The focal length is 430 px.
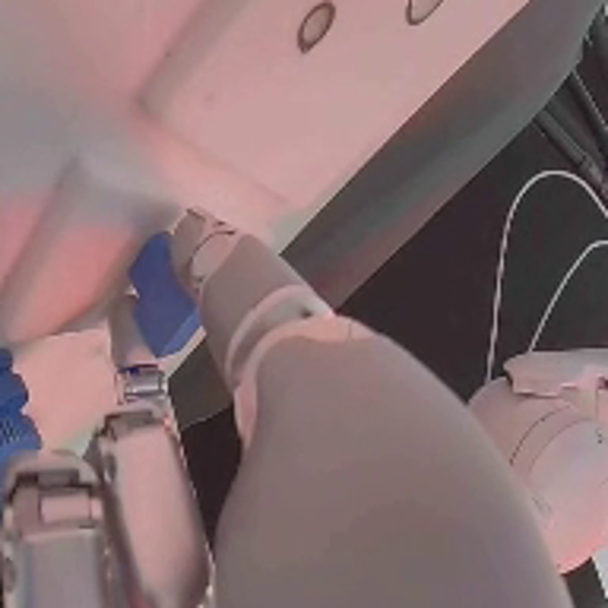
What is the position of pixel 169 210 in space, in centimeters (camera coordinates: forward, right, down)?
(13.4, -4.3, -2.5)

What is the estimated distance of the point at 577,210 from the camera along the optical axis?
65.1 centimetres

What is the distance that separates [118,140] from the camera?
9.6 centimetres

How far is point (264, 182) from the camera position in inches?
6.28

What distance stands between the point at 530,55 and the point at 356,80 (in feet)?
0.869

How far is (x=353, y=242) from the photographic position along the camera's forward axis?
15.30 inches

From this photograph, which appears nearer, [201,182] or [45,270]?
[45,270]

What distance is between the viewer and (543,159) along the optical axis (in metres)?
0.645

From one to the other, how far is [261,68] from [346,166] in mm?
105

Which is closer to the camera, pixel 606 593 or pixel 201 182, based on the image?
pixel 201 182

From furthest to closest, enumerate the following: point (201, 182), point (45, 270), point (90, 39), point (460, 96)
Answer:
point (460, 96)
point (201, 182)
point (45, 270)
point (90, 39)

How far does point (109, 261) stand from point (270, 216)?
89 millimetres

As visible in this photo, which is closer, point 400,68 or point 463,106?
point 400,68

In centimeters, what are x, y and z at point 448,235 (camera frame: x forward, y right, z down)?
(66.7, 22.8, -9.0)

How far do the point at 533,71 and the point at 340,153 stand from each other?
301mm

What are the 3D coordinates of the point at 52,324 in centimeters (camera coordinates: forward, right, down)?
(12.3, -8.1, 0.3)

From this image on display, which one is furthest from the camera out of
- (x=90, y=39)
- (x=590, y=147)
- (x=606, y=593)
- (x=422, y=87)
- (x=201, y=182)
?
(x=606, y=593)

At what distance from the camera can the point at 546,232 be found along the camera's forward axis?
65.1 cm

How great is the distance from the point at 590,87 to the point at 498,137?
1.052ft

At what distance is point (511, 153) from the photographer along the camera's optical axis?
25.52 inches

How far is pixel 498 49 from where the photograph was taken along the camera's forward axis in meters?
0.257

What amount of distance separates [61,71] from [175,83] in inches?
1.06

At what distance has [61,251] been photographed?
10.5 cm
